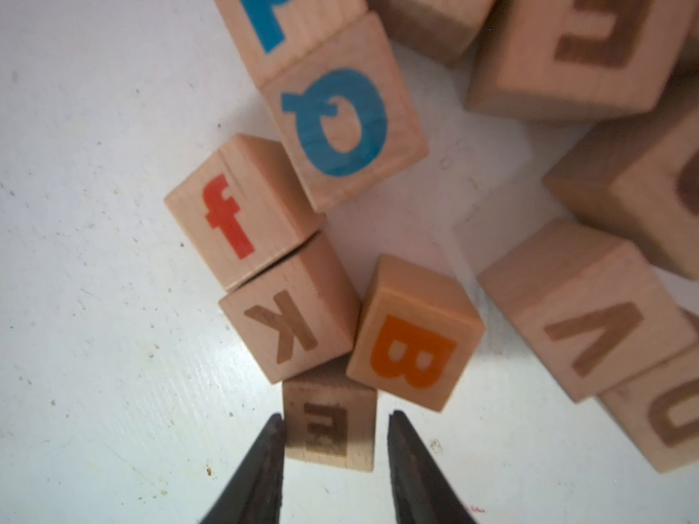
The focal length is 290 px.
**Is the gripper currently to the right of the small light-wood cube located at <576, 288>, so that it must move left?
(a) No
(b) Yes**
a

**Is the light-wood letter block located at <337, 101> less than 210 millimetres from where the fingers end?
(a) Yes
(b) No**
a

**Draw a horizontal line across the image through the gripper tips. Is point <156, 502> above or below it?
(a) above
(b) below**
b

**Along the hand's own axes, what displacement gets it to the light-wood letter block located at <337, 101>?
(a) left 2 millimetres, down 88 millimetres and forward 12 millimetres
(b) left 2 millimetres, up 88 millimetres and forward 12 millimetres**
b

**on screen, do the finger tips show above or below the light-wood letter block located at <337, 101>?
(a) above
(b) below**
b

